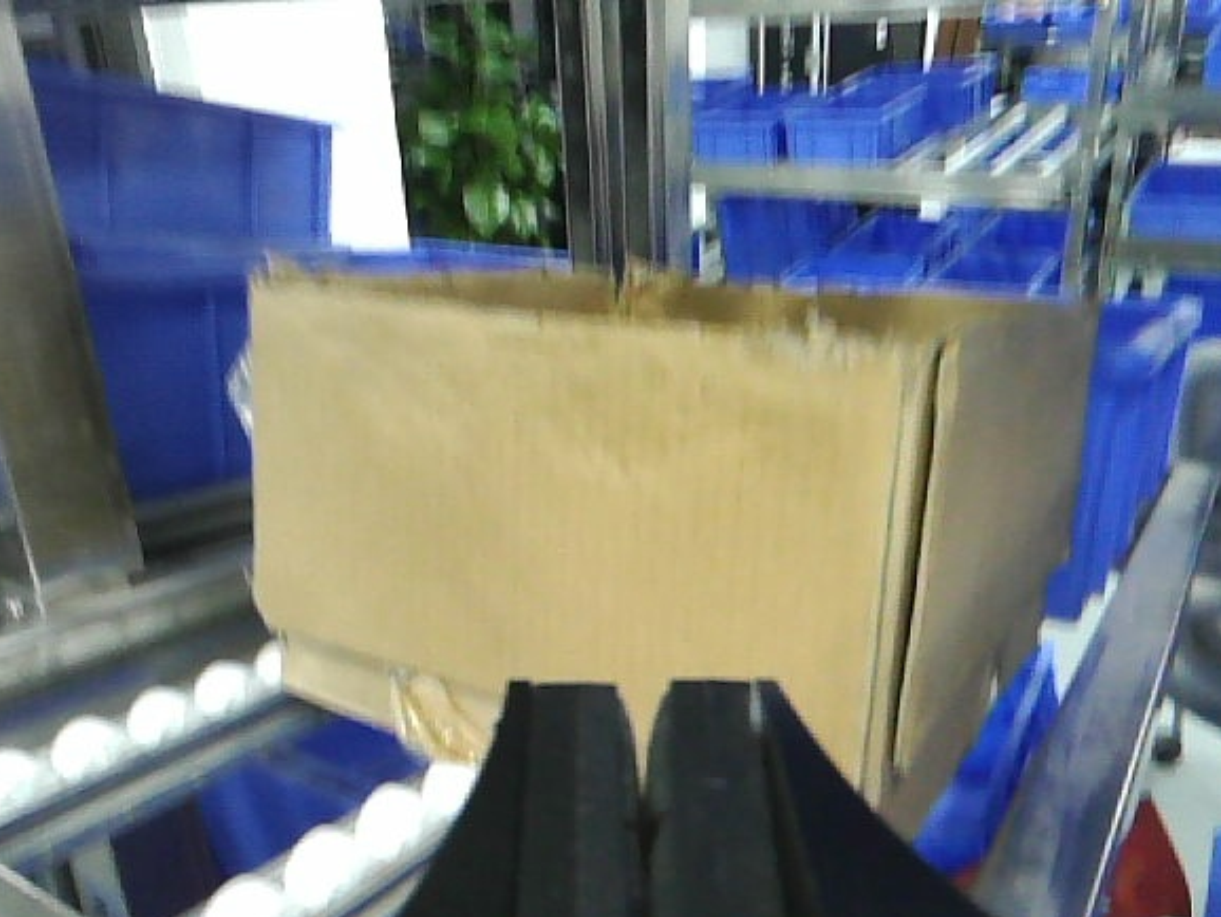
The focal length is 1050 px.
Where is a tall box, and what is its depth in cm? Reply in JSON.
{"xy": [603, 497], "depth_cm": 37.3}
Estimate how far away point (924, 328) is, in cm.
58.2
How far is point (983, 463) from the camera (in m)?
0.392
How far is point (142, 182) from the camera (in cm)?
86.3
